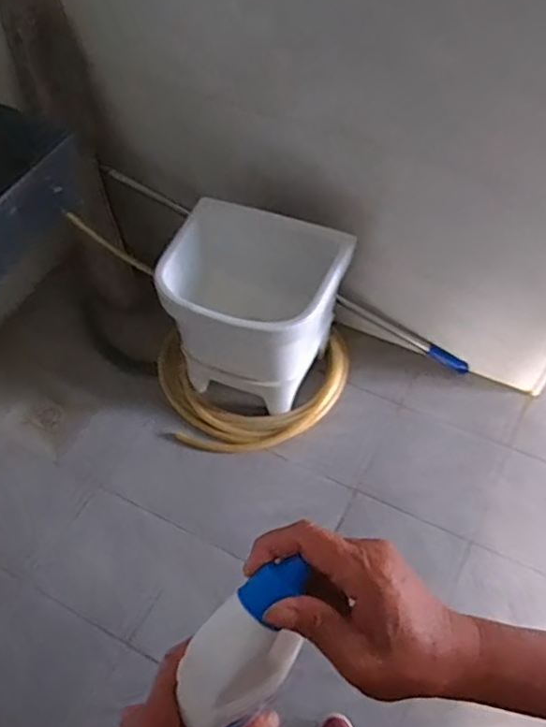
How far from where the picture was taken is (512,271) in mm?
1664

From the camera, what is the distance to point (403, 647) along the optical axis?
292 mm

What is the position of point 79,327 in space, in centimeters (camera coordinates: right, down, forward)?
(-60.0, -10.4, 187.0)

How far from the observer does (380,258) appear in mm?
1847

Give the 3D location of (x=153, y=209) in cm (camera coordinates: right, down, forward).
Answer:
(-37.7, -47.1, 195.0)

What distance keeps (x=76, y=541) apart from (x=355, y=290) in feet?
3.62

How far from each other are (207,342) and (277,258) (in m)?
0.29

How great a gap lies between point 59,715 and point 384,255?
4.920ft

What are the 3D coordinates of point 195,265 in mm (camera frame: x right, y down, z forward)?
(-202, -244, 1587)

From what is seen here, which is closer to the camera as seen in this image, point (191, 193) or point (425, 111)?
point (425, 111)

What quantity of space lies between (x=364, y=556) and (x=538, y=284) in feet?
4.93

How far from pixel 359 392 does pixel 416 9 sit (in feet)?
3.12

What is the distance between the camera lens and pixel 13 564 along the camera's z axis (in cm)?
149.2

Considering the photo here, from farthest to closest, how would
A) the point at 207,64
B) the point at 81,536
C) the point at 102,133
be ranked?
the point at 102,133, the point at 207,64, the point at 81,536

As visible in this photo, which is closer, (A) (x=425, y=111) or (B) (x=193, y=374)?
(A) (x=425, y=111)

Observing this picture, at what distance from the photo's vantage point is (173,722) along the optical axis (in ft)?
1.18

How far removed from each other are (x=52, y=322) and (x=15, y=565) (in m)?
0.74

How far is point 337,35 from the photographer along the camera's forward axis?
151.2cm

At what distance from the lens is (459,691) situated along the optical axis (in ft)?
1.00

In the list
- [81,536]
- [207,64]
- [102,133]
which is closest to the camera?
[81,536]

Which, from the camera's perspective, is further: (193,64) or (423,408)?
(423,408)

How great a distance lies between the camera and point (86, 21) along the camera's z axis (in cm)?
166.3

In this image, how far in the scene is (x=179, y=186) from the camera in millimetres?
1910
